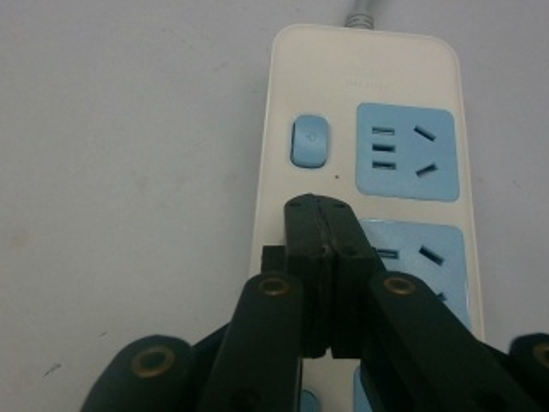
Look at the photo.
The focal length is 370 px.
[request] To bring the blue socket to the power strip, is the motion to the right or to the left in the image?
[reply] left
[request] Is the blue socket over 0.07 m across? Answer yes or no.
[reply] no
